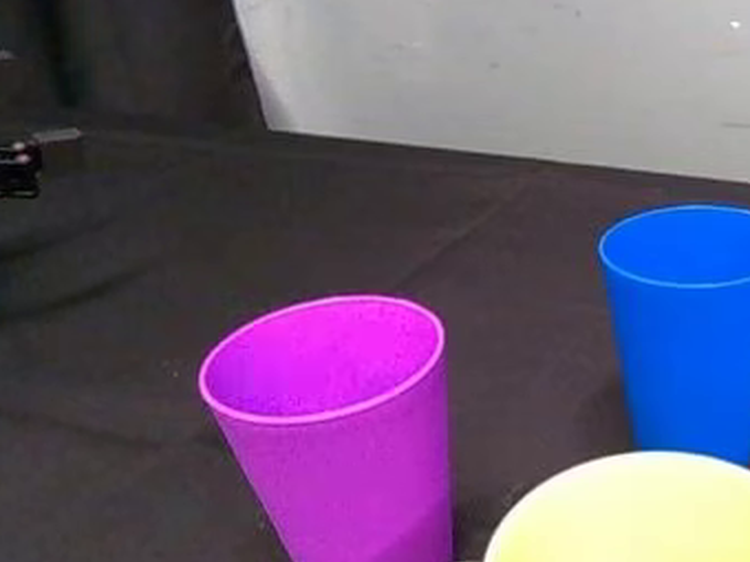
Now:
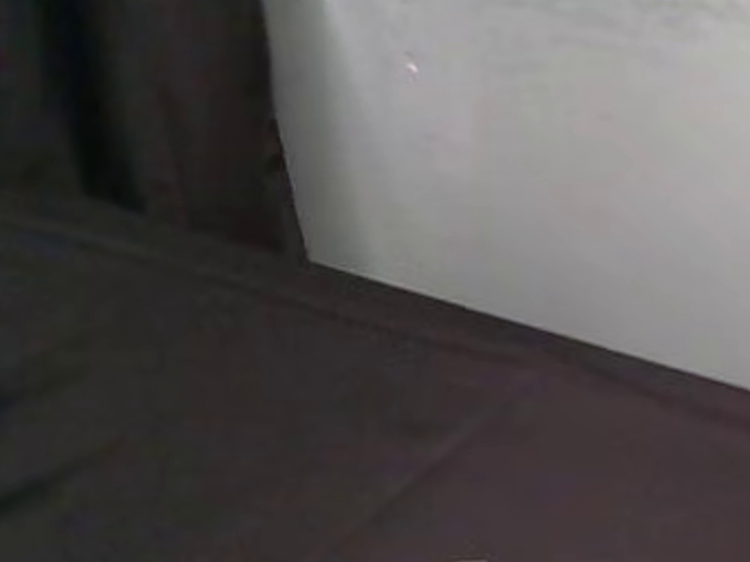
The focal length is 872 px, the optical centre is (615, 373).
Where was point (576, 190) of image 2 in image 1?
[534, 79]
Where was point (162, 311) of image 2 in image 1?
[182, 174]
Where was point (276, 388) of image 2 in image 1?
[304, 210]
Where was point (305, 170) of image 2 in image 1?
[270, 96]
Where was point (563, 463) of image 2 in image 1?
[564, 231]
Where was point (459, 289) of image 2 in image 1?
hidden
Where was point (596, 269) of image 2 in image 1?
[558, 153]
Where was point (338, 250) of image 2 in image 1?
hidden
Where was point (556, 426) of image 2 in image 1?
[554, 211]
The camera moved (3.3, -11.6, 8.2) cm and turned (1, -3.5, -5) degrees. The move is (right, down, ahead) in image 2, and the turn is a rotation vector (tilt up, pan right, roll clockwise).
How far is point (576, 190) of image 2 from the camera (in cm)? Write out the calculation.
In image 1: (534, 79)
Lens distortion: small
Without the rotation = (534, 79) rotated by (-1, 3.5, 5) degrees = (613, 93)
Disparity in y = 93 - 190 = -97 px
Pixels from centre = 93 - 373 = -280 px
Depth = (focal length × move down - pixels from centre × move ahead) / disparity = (872 × (-11.6) - (-280) × 8.2) / (-97) = (-10115.2 - (-2296)) / (-97) = -7819.2 / (-97) = 80.6 cm
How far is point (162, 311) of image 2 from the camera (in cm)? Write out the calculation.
In image 1: (182, 174)
Lens distortion: small
Without the rotation = (182, 174) rotated by (-1, 3.5, 5) degrees = (266, 162)
Disparity in y = 162 - 311 = -149 px
Pixels from centre = 162 - 373 = -211 px
Depth = (focal length × move down - pixels from centre × move ahead) / disparity = (872 × (-11.6) - (-211) × 8.2) / (-149) = (-10115.2 - (-1730.2)) / (-149) = -8385 / (-149) = 56.3 cm
